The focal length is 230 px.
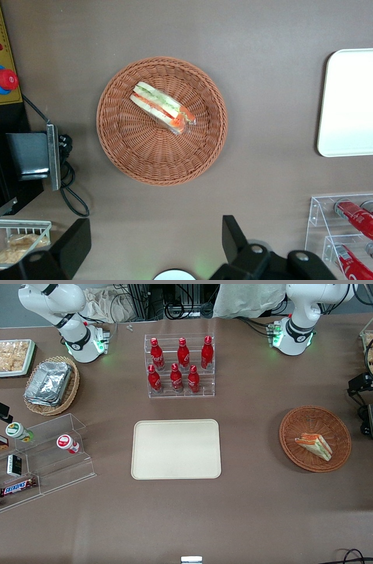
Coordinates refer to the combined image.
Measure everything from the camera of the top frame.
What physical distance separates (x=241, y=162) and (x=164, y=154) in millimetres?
205

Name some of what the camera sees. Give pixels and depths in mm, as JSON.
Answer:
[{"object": "round reddish-brown woven wicker basket", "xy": [162, 120], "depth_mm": 456}, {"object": "flat cream-coloured rectangular tray", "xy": [347, 103], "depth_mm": 564}]

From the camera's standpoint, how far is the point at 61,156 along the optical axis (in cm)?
54.1

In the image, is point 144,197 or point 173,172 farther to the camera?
point 144,197

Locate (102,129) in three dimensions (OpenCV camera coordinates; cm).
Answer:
(-19.2, -3.1, 50.5)

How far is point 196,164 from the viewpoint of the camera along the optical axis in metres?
0.55

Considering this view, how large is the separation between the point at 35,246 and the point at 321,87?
2.776 ft

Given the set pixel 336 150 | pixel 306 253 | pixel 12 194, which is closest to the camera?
pixel 306 253

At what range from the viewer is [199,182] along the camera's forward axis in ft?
2.00

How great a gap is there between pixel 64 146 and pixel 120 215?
0.789 ft

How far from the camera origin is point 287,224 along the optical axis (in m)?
0.66

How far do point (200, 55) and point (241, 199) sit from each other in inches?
15.43

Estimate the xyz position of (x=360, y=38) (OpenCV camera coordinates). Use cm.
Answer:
(40.3, -24.5, 52.7)

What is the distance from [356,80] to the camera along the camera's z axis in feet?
1.80

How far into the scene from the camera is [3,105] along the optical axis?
0.47m

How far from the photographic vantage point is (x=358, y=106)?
1.859 ft

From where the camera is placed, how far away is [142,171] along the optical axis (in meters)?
0.55

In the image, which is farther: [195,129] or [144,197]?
[144,197]
